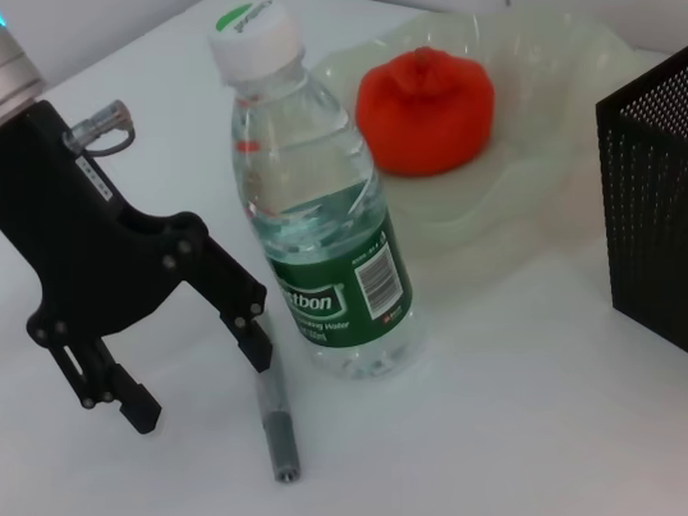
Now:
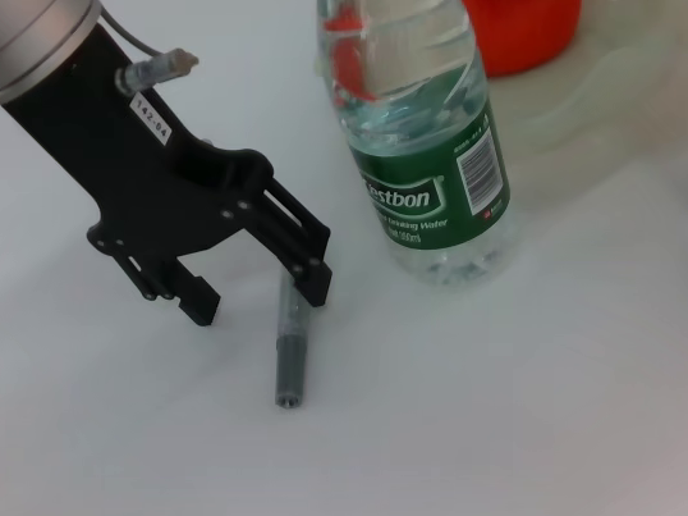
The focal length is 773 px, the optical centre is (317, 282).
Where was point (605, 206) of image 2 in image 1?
[496, 308]
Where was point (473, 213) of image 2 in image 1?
[373, 317]
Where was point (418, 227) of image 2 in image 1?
[323, 327]
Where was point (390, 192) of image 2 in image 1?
[297, 295]
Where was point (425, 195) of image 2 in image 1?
[327, 299]
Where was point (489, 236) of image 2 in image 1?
[391, 336]
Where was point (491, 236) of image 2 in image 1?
[393, 336]
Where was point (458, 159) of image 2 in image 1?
[356, 270]
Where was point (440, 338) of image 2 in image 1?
[348, 433]
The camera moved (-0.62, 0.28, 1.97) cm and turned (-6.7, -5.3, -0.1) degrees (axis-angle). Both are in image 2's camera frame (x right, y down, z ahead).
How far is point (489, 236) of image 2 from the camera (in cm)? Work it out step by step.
In image 1: (391, 336)
Lens distortion: small
Without the rotation = (391, 336) rotated by (6.7, 5.3, 0.1) degrees = (464, 246)
Disparity in x = 464 − 489 = -25 px
Pixels from centre = 464 − 317 = 147 px
Depth = (focal length × move right − pixels from centre × move ahead) / disparity = (773 × (-0.62) − 147 × 1.97) / (-25) = (-479.26 − 289.59) / (-25) = -768.85 / (-25) = 30.8 cm
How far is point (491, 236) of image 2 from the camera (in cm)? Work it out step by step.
In image 1: (393, 336)
Lens distortion: small
Without the rotation = (393, 336) rotated by (6.7, 5.3, 0.1) degrees = (466, 246)
Disparity in x = 466 − 491 = -25 px
Pixels from centre = 466 − 317 = 149 px
Depth = (focal length × move right − pixels from centre × move ahead) / disparity = (773 × (-0.62) − 149 × 1.97) / (-25) = (-479.26 − 293.53) / (-25) = -772.79 / (-25) = 30.9 cm
